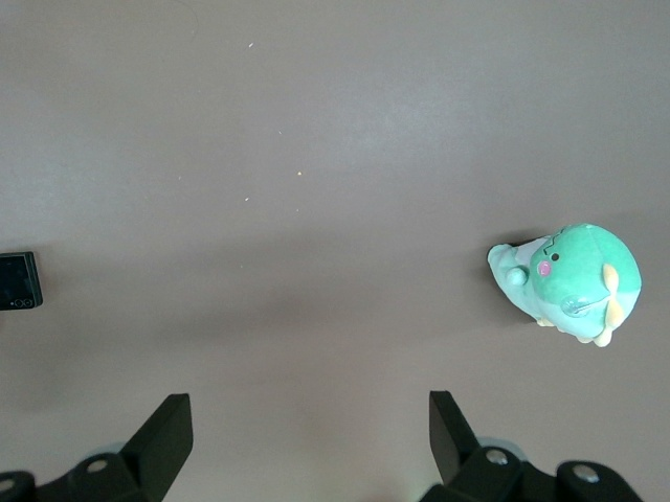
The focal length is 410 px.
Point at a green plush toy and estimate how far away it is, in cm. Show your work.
Location: (572, 281)
Edge pixels: (525, 242), (627, 316)
Size in pixels = √((627 − 525)² + (316 − 242)²) = 126 px
Physical size ≈ 13.5 cm
Depth = focal length × physical size / size in pixels = 410 × 13.5 / 126 = 43.9 cm
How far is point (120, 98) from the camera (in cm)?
54.5
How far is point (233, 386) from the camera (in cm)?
63.0
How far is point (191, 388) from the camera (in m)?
0.631
